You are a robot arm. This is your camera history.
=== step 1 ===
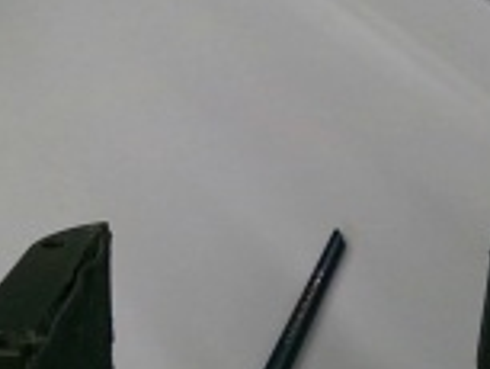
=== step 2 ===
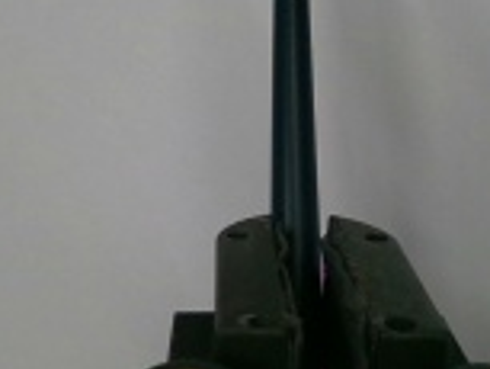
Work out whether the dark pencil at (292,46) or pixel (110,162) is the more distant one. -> Pixel (110,162)
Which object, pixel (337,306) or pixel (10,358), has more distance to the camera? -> Pixel (10,358)
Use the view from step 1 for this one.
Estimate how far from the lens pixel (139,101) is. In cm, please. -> Roughly 25 cm
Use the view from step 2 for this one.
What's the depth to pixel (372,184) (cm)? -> Roughly 16 cm
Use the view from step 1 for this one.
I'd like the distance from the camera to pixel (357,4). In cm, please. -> Roughly 25 cm
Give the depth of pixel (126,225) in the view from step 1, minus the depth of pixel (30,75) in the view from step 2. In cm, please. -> 4 cm
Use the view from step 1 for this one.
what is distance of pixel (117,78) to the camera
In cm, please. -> Roughly 25 cm
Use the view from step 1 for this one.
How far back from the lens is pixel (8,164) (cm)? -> Roughly 24 cm
